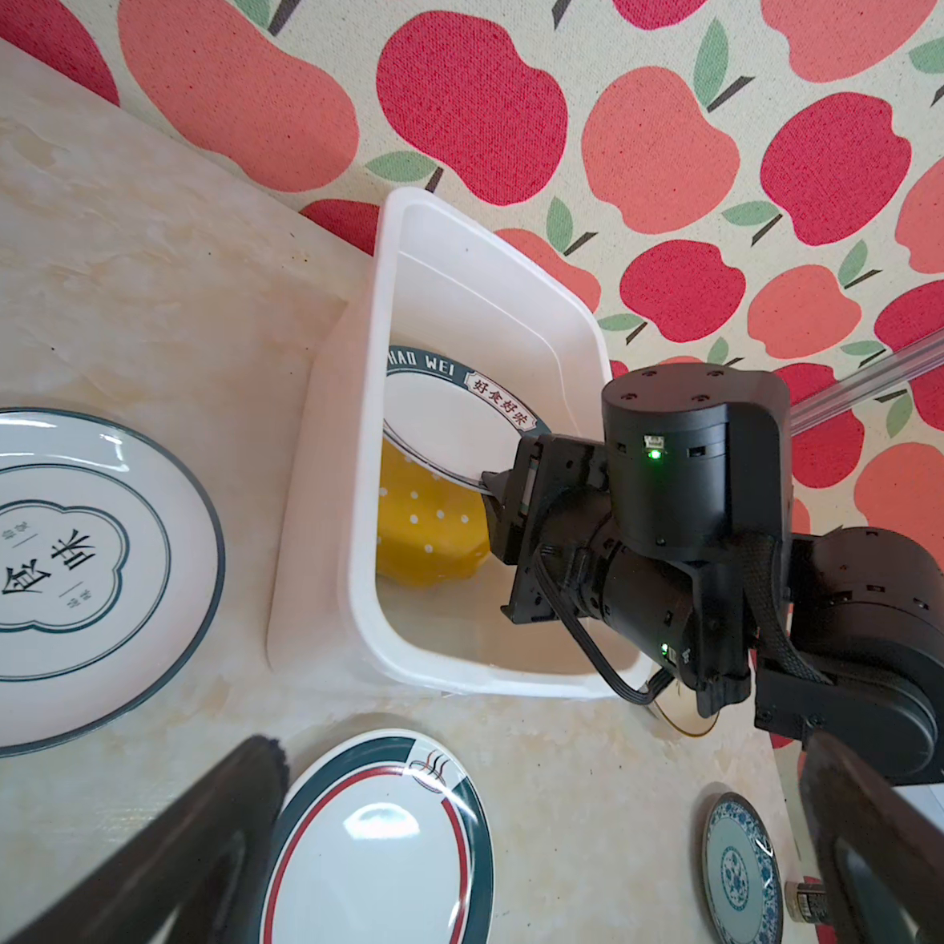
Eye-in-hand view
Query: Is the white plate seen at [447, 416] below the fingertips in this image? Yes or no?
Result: No.
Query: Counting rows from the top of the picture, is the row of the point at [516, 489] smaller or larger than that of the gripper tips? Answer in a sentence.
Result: The row number is smaller for the point at [516, 489].
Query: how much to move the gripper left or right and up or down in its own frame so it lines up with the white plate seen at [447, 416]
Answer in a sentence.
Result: You'd move 74 mm to the left and 94 mm down.
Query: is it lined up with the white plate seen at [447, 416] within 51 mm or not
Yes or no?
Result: No.
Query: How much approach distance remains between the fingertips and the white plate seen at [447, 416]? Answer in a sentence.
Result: It's 370 mm.
